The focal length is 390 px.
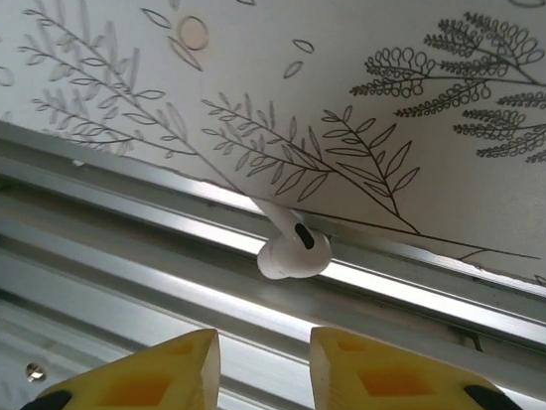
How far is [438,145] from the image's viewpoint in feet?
0.28

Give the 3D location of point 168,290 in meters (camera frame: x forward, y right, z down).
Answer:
(0.129, -0.035, 0.029)

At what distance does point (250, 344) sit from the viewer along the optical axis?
130 millimetres

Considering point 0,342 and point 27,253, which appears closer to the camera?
point 27,253

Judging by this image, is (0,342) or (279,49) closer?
(279,49)

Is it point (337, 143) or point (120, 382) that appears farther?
point (337, 143)

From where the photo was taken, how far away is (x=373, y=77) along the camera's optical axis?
81 mm

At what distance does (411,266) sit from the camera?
4.79 inches

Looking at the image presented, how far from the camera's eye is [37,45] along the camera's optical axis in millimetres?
100

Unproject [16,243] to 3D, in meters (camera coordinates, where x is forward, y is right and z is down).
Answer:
(0.145, -0.099, 0.015)

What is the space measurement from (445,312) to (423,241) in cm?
3.8

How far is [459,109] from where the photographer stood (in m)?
0.08

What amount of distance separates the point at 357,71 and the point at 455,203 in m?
0.04

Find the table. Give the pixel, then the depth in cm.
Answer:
(416, 78), 7.9 cm

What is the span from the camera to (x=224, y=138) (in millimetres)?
97

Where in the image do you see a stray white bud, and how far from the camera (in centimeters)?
(292, 247), 11.1 centimeters

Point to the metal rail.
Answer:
[139,258]

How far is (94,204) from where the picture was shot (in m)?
0.14

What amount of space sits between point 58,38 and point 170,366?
8.6 cm
